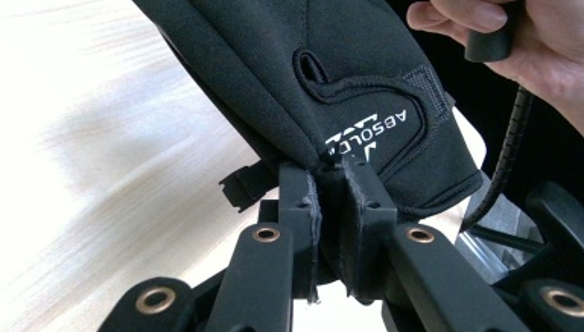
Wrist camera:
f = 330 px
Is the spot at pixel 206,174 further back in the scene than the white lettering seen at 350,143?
Yes
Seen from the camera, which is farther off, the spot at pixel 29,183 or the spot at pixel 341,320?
The spot at pixel 341,320
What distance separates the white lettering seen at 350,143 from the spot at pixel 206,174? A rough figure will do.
Approximately 14 centimeters
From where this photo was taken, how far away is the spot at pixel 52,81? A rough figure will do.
Approximately 20 centimeters
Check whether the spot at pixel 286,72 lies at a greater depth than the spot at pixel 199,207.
No
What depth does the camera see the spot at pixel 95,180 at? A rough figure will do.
Approximately 19 centimeters
